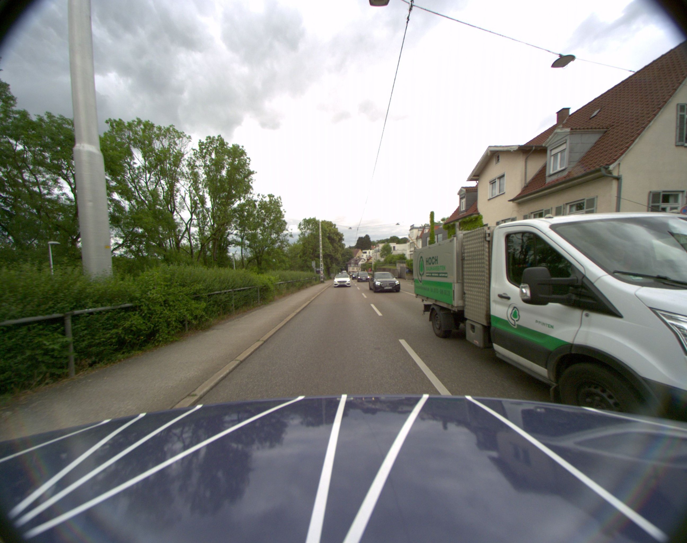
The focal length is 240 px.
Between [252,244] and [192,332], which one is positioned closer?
[192,332]

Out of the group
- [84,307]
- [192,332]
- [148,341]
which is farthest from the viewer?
[192,332]

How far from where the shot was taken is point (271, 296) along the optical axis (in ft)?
39.1

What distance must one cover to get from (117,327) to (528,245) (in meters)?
6.83

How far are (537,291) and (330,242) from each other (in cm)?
5754

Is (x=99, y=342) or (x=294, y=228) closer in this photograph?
(x=99, y=342)

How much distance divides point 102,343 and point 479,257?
247 inches

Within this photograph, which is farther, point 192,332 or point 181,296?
point 192,332

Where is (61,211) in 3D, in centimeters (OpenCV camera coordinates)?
(-2385, -526, 2028)

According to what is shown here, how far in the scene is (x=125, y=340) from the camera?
4457 millimetres

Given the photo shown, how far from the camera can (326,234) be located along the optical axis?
5344 centimetres

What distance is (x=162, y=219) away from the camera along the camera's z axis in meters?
23.0

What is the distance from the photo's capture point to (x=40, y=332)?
3.11 metres

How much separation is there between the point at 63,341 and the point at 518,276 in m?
6.27

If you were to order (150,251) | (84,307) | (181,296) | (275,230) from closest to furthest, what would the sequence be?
(84,307) → (181,296) → (150,251) → (275,230)

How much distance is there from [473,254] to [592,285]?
1.45m

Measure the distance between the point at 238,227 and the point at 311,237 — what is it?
17320mm

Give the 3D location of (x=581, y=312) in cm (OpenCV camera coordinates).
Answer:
(236, 38, 240)

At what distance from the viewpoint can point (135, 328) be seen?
448 cm

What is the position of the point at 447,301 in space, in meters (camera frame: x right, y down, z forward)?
(2.06, 0.54, 4.83)

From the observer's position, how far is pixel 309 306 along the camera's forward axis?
1179cm

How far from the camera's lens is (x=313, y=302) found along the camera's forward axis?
13.4m

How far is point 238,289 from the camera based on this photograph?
881cm
